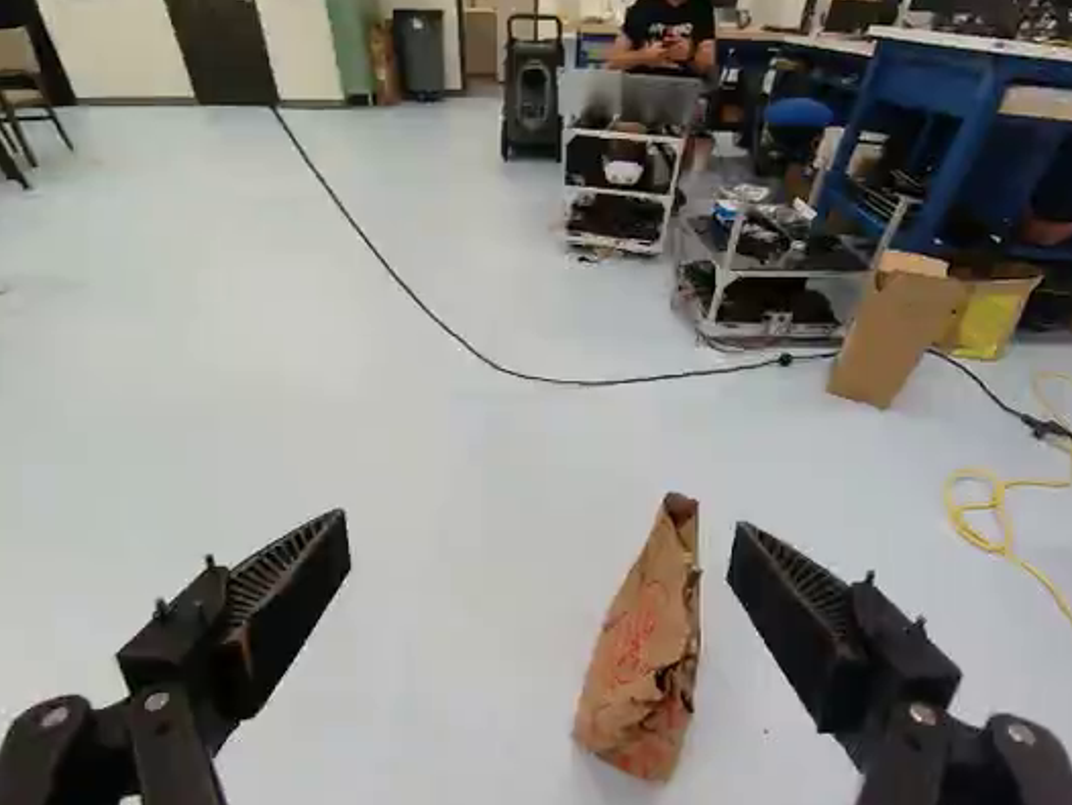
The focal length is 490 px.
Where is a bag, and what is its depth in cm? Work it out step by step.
Position in the image: (640, 655)
Endpoints: (616, 767), (698, 504)
Apparent size = √((698 − 616)² + (767 − 504)²) = 275 px
Actual size ≈ 46.0 cm
Depth = focal length × actual size ÷ apparent size = 490 × 46.0 ÷ 275 = 82.0 cm
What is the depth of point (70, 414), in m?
1.479
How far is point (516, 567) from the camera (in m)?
1.138
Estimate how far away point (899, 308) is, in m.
1.444
